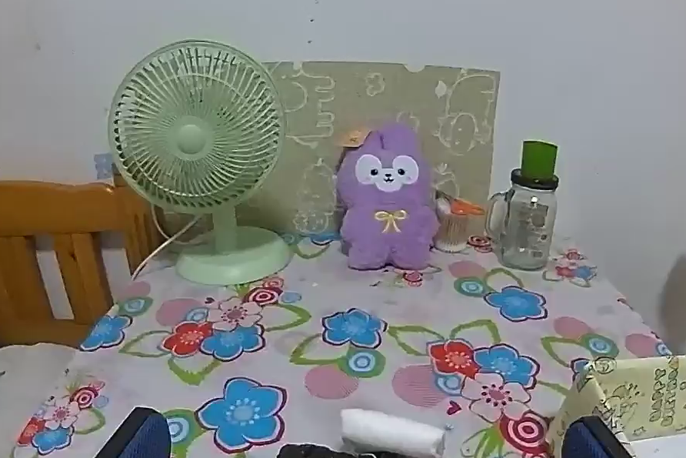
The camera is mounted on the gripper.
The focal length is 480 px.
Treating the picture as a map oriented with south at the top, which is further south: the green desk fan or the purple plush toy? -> The green desk fan.
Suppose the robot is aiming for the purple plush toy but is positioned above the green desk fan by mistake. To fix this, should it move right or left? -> Right.
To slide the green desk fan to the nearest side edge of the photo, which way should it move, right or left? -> Left.
